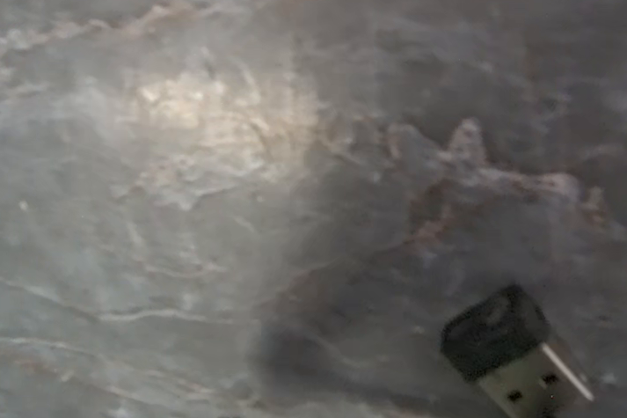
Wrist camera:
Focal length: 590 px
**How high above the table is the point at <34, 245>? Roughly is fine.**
About 0 mm

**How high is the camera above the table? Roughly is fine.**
About 71 mm

